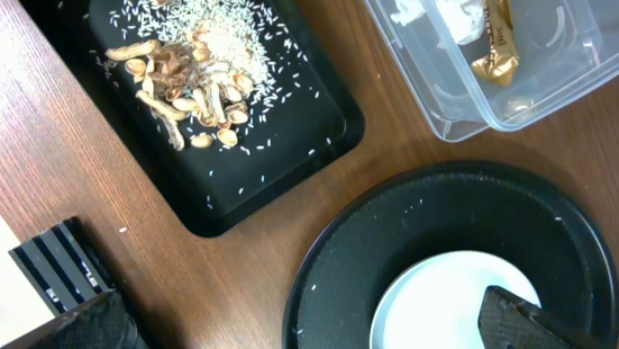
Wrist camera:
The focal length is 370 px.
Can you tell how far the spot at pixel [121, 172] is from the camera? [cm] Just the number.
35.2
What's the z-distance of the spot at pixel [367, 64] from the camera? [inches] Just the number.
14.1
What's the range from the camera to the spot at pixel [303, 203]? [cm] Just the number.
36.9
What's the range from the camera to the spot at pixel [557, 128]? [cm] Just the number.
38.2
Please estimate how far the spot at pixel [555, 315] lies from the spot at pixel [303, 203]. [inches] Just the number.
12.3
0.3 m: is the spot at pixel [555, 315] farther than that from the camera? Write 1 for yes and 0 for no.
1
